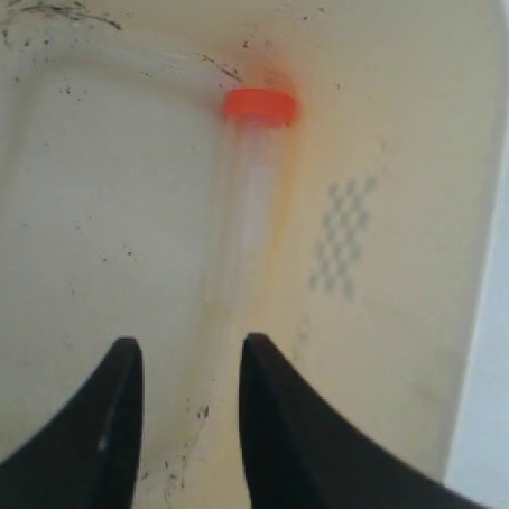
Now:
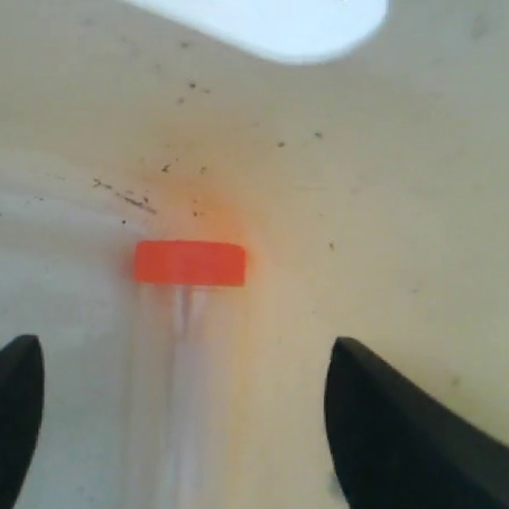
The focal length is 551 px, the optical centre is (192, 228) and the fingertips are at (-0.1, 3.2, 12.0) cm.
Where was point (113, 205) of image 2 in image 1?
[214, 74]
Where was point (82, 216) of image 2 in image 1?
[195, 79]
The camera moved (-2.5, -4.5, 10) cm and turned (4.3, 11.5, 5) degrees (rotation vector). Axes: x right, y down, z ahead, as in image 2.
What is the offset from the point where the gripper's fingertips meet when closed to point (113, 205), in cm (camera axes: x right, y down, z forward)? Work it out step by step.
Same point in image 1: (214, 74)
Lens distortion: small
With the camera's turn undone = (214, 74) rotated by (-4.3, -11.5, -5) degrees = (92, 119)
Parallax in y = 119 − 205 = -86 px
Pixels from centre = 119 − 228 = -109 px
Depth = (focal length × move down − pixels from centre × move ahead) / parallax = (551 × (-4.5) − (-109) × 10) / (-86) = (-2479.5 − (-1090)) / (-86) = -1389.5 / (-86) = 16.2 cm
Right of the camera = (x − centre x) × depth / focal length = (113 − 192) × 16.2 / 551 = -2.3 cm
Down from the camera = (y − centre y) × depth / focal length = (205 − 228) × 16.2 / 551 = -0.7 cm
From the fingertips = (right, down, depth) − fingertips = (-2.3, -0.7, 16.2) − (-0.1, 3.2, 12.0) = (-2.2, -3.9, 4.2) cm
Between the fingers? no
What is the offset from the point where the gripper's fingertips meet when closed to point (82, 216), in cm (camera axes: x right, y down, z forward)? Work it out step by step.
Same point in image 1: (195, 79)
Lens distortion: small
With the camera's turn undone = (195, 79) rotated by (-4.3, -11.5, -5) degrees = (73, 125)
Parallax in y = 125 − 216 = -91 px
Pixels from centre = 125 − 228 = -103 px
Depth = (focal length × move down − pixels from centre × move ahead) / parallax = (551 × (-4.5) − (-103) × 10) / (-91) = (-2479.5 − (-1030)) / (-91) = -1449.5 / (-91) = 15.9 cm
Right of the camera = (x − centre x) × depth / focal length = (82 − 192) × 15.9 / 551 = -3.2 cm
Down from the camera = (y − centre y) × depth / focal length = (216 − 228) × 15.9 / 551 = -0.3 cm
From the fingertips = (right, down, depth) − fingertips = (-3.2, -0.3, 15.9) − (-0.1, 3.2, 12.0) = (-3.1, -3.5, 3.9) cm
Between the fingers? no
